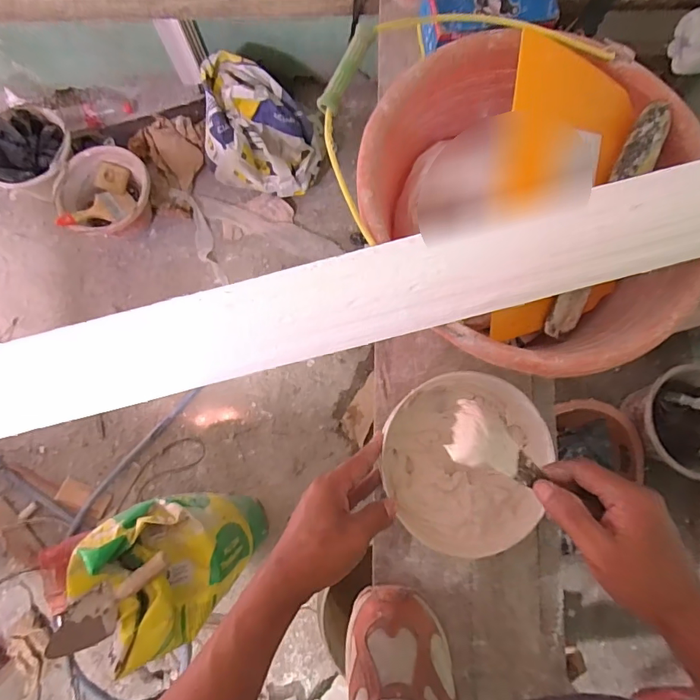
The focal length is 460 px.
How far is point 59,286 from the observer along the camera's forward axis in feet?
4.49

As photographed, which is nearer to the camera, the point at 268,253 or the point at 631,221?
the point at 631,221

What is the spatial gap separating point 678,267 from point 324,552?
37.4 centimetres

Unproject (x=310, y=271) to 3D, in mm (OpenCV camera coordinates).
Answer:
(-30, -59, 342)

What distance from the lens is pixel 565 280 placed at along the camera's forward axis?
33.3 cm

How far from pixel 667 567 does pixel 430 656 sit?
0.24m

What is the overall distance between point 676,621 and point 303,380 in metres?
1.07

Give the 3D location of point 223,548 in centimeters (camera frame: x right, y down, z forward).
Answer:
(-28.1, 44.1, 101.5)

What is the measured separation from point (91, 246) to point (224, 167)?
47.3 cm

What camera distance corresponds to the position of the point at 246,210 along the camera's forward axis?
141.6cm

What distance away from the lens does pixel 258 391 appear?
1.32 metres

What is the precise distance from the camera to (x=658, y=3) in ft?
2.27

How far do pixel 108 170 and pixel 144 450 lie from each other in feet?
2.62

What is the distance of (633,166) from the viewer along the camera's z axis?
0.37 metres

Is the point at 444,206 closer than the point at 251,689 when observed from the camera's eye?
No

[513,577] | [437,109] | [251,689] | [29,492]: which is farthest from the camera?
[29,492]

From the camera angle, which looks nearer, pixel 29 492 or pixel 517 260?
pixel 517 260

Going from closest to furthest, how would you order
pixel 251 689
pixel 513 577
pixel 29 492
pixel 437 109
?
1. pixel 251 689
2. pixel 437 109
3. pixel 513 577
4. pixel 29 492

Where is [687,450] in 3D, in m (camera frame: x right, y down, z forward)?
(0.874, 0.260, 1.182)

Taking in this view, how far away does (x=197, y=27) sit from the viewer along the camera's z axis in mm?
1235

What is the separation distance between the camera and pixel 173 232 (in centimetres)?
138.7

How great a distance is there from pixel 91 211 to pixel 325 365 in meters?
0.77

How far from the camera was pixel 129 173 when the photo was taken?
51.11 inches
